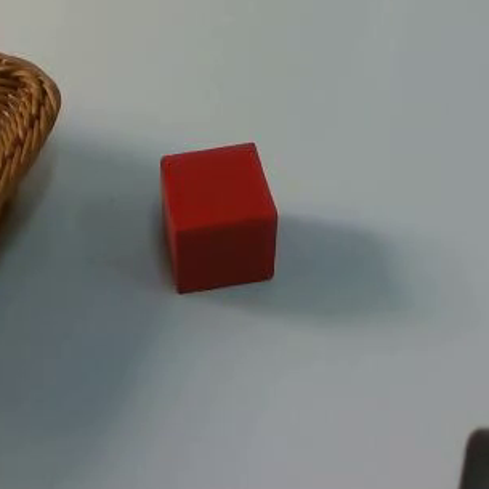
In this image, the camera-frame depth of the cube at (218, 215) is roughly 46 centimeters.
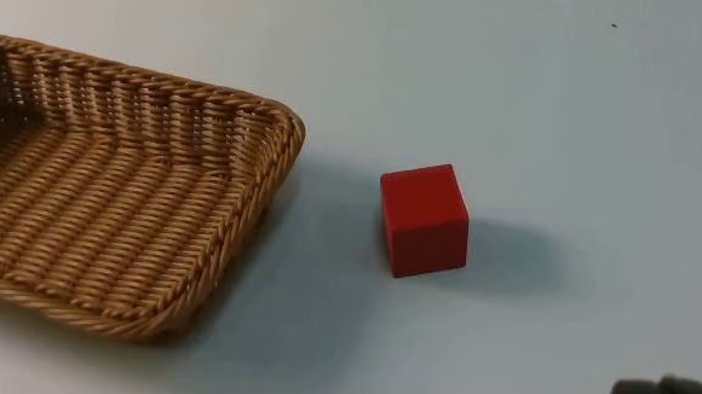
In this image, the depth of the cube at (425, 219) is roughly 46 centimeters.
